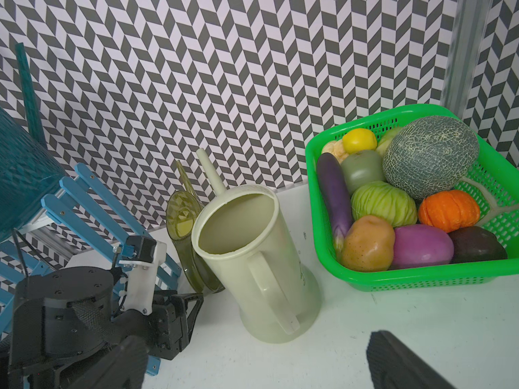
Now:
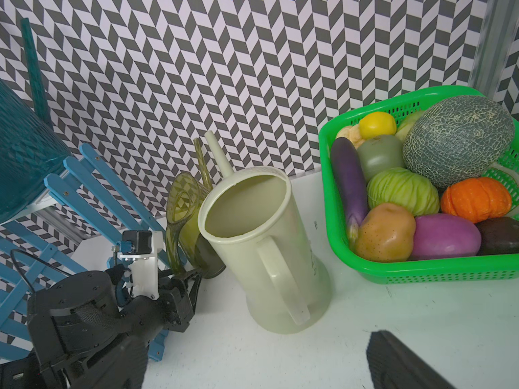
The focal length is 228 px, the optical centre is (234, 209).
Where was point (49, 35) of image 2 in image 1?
[42, 58]
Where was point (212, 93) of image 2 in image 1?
[203, 111]
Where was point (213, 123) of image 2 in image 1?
[205, 139]
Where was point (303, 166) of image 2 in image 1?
[292, 178]
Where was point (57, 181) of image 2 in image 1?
[53, 201]
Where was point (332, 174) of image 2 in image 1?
[318, 187]
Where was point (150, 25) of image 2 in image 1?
[141, 49]
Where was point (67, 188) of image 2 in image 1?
[63, 207]
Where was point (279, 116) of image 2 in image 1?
[268, 131]
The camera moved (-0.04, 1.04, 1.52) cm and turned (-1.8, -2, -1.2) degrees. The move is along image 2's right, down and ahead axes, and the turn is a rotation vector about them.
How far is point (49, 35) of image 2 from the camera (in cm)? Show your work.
Same point in image 1: (42, 58)
Lens distortion: small, but non-square pixels can throw off triangulation
Estimated depth ≈ 43.1 cm
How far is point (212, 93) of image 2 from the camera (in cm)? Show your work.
Same point in image 1: (203, 111)
Lens distortion: small, but non-square pixels can throw off triangulation
Estimated depth ≈ 48.4 cm
